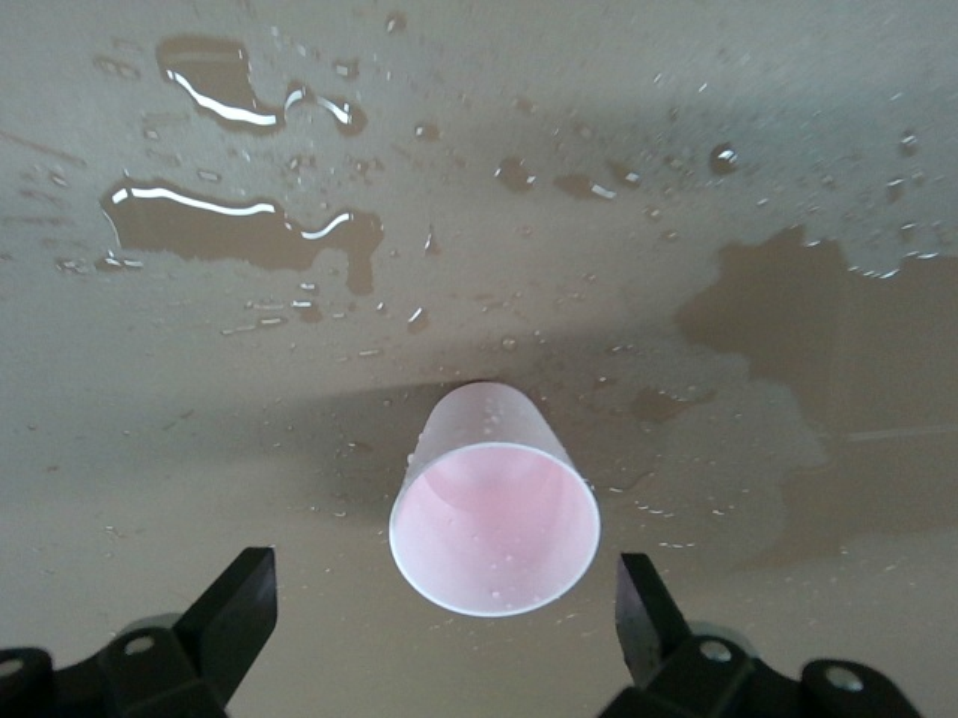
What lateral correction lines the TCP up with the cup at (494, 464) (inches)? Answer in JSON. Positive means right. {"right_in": 0.6}
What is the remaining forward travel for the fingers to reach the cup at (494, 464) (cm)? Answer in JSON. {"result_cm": 13.2}
